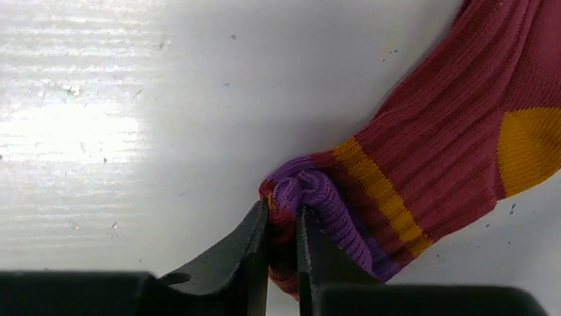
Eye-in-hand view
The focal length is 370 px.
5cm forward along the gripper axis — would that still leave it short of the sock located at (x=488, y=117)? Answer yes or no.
No

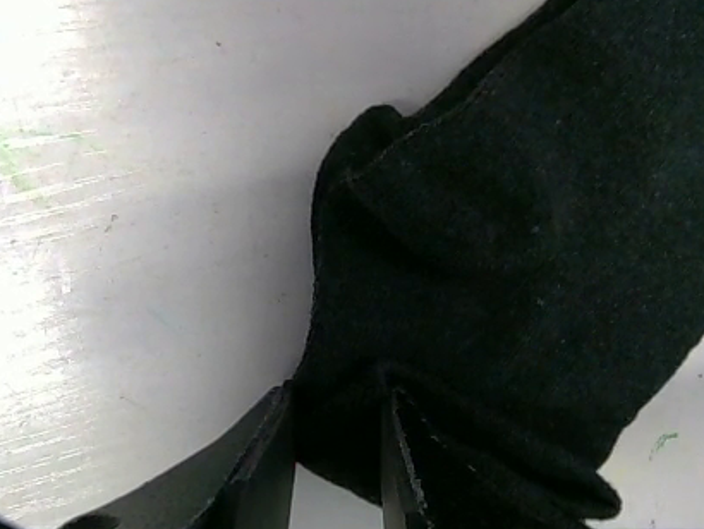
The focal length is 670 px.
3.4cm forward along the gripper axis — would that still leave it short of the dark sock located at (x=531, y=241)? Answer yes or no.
No

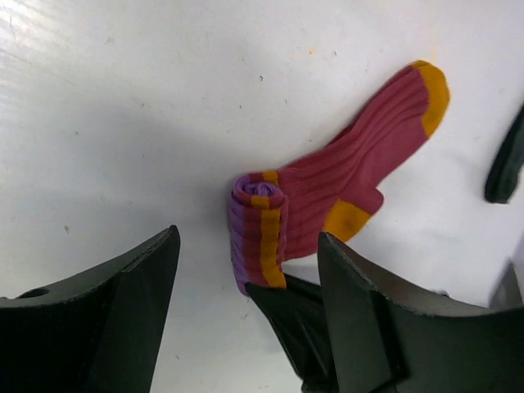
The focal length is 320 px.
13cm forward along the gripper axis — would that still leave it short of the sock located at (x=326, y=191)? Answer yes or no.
No

